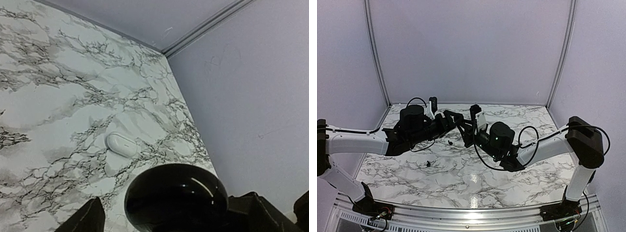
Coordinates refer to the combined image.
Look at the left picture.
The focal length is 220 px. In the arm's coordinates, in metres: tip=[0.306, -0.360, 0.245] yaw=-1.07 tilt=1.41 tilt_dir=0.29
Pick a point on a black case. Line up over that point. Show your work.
Black case: at (174, 196)
Where the gripper would land: (176, 211)
Gap right in the picture ≈ -0.014 m
Gap up in the picture ≈ 0.001 m
Picture right, in the arm's axes = (cos(yaw), sin(yaw)) = (cos(-1.07), sin(-1.07)) = (0.480, -0.877)
Picture up, in the arm's axes = (-sin(yaw), cos(yaw)) = (0.877, 0.480)
Move = gap right · picture right + gap up · picture up = -0.014 · (0.480, -0.877) + 0.001 · (0.877, 0.480) = (-0.006, 0.013) m
New position = tip + move = (0.306, -0.360) + (-0.006, 0.013) = (0.300, -0.347) m
Length of the move = √((-0.006)² + 0.013²) = 0.014 m
Already lined up (within 0.02 m)? 0.014 < 0.02, so yes
